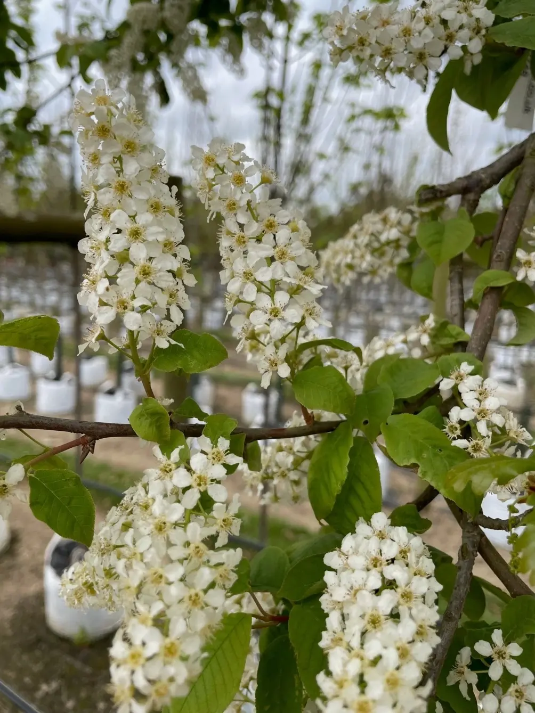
distance camera to the spot at column 364, row 551: 27.3 centimetres
dist the white flower cluster seen at column 128, row 222 to the green leaf seen at column 428, row 456: 15.1 centimetres
the green leaf seen at column 428, row 456 camera depth: 30.0 centimetres
the brown branch seen at column 455, row 597 → the spot at column 364, row 551 length: 4.9 centimetres
the white flower cluster seen at column 128, row 222 camera distance: 28.7 centimetres
estimated 3D distance, the spot at column 420, row 50 to the spot at column 261, row 214: 15.0 centimetres
